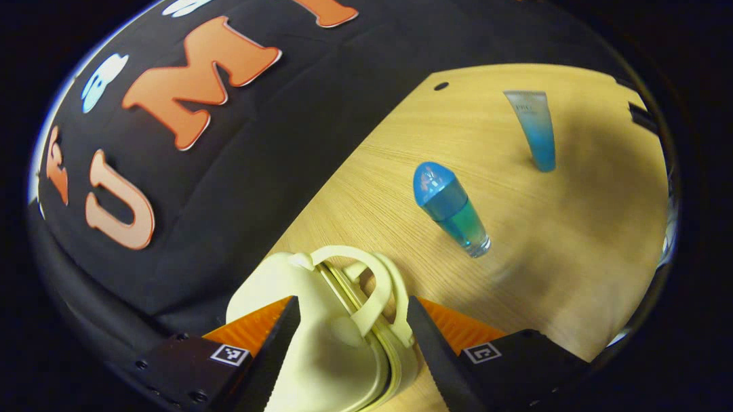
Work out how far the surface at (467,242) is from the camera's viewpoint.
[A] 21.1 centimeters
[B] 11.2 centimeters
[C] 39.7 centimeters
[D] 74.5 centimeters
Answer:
A
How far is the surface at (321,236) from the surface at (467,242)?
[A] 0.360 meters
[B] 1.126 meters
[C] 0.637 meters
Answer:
A
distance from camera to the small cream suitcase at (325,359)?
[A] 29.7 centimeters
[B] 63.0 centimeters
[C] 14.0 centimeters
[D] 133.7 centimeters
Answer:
C
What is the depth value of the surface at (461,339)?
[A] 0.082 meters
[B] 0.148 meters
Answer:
A
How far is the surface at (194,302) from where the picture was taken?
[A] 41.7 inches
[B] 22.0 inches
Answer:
B
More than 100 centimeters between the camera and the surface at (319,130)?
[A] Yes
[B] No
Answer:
B
